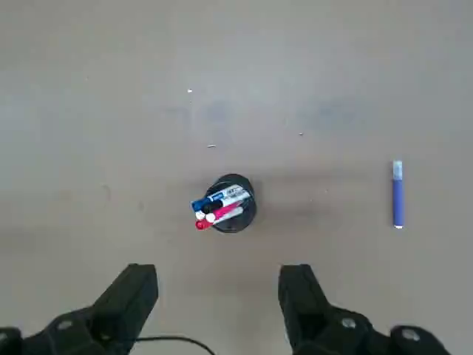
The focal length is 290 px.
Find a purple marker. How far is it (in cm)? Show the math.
Position in the image: (397, 188)
Edge pixels: (398, 160), (398, 228)
Size in pixels = 228 - 160 = 68 px
Actual size ~ 13.2 cm
Depth = focal length * actual size / size in pixels = 290 * 13.2 / 68 = 56.3 cm
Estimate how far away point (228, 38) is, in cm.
52.1
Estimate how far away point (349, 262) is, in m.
0.58
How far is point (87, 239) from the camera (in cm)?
60.5
